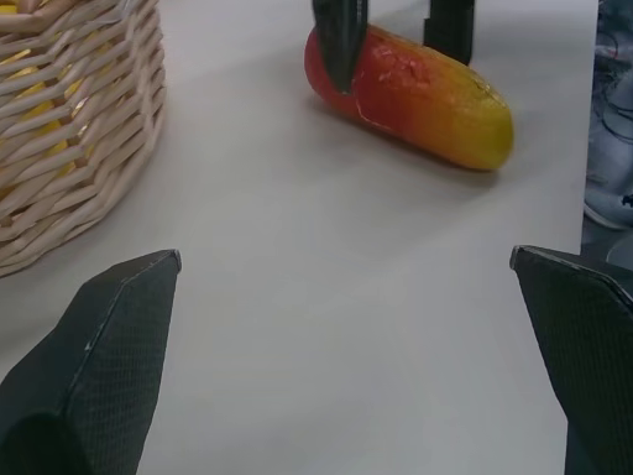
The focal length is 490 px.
### How far is the spot at pixel <416, 99> away from the basket at pixel <8, 155>?
Taking depth into account, the spot at pixel <416, 99> and the basket at pixel <8, 155> are 6.7 inches apart.

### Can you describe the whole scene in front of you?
A white surface fills most of the view, with part of a light woven basket holding something yellow at the upper left. A long red, orange and yellow object that looks like a fruit lies near the top, with two dark finger-like parts beside it. My two dark jaws are open at the lower left and right, and some blurry clutter is visible past the edge of the surface on the right.

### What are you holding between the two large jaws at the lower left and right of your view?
Nothing, they are open and empty

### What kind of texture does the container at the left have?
A woven, wicker-like texture

